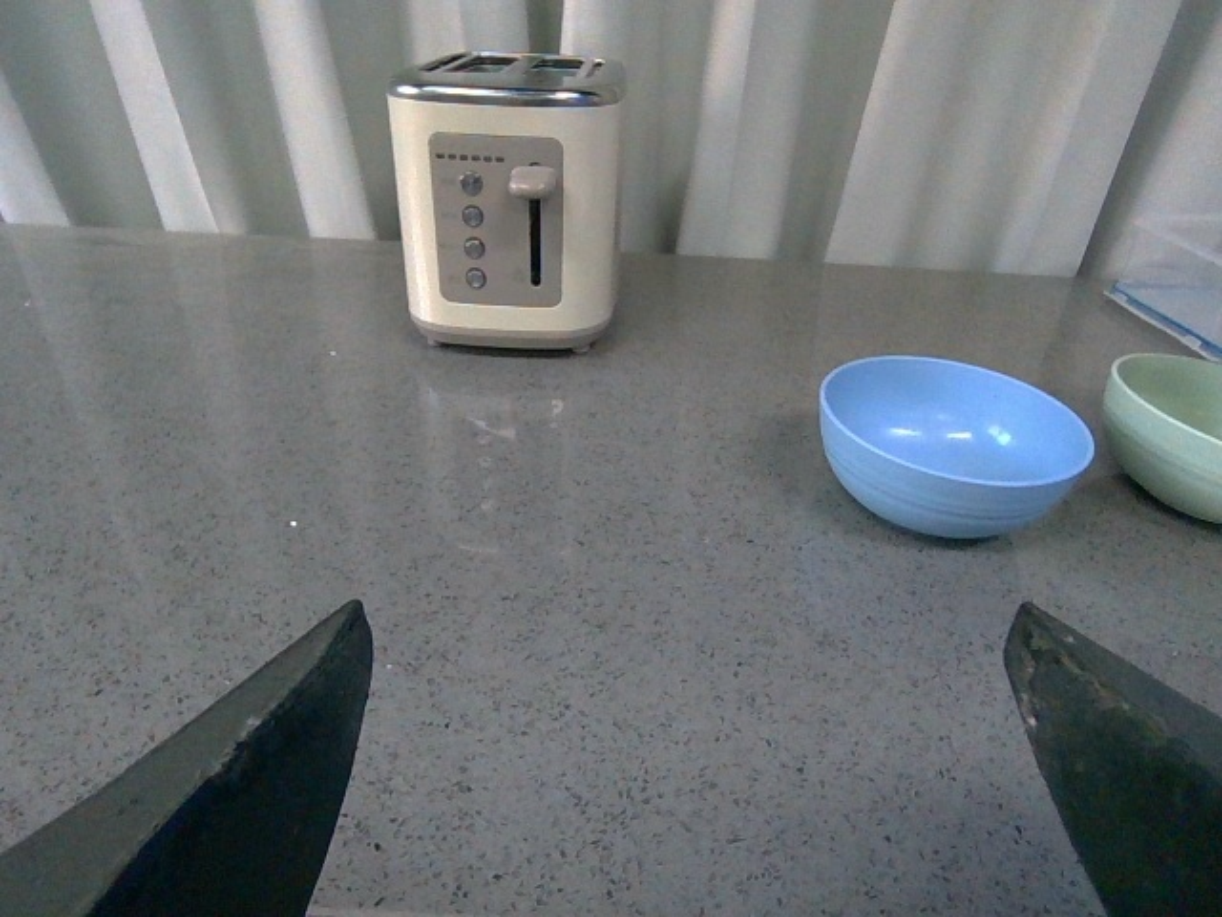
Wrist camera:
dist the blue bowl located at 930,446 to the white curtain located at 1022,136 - 19 inches.
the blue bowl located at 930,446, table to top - 2 inches.
